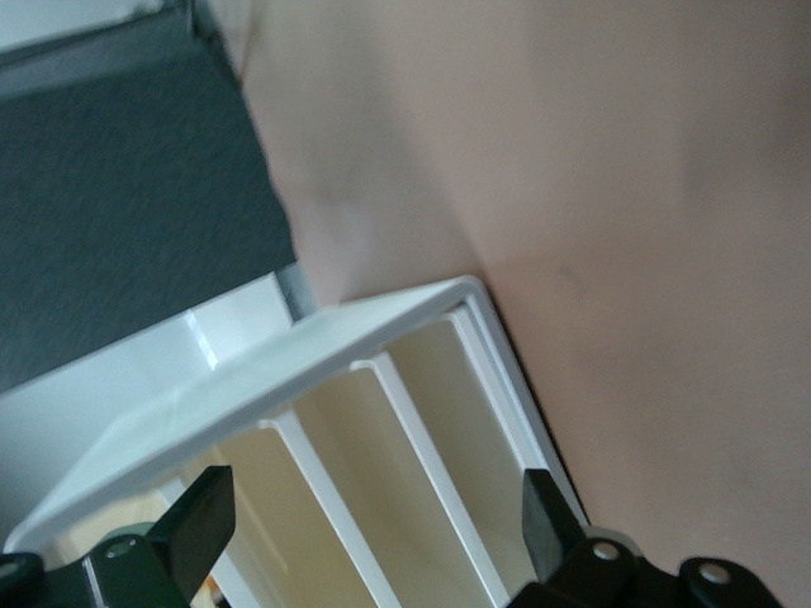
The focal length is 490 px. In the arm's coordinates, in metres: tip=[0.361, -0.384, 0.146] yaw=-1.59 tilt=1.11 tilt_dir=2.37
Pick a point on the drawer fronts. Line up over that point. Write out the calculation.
Drawer fronts: at (418, 418)
Spot straight below the gripper: (649, 300)
Error right in the picture ≈ -0.070 m
Error up in the picture ≈ -0.112 m
Picture right, in the arm's axes = (cos(yaw), sin(yaw)) = (cos(-1.59), sin(-1.59)) = (-0.019, -1.000)
Picture up, in the arm's axes = (-sin(yaw), cos(yaw)) = (1.000, -0.019)
Move = error right × picture right + error up × picture up = -0.070 × (-0.019, -1.000) + (-0.112) × (1.000, -0.019) = (-0.111, 0.072) m
Target = tip + move = (0.361, -0.384) + (-0.111, 0.072) = (0.250, -0.312) m
Distance to move = √((-0.111)² + 0.072²) = 0.132 m
Lined up already (within 0.02 m)? 0.132 ≥ 0.02, so no
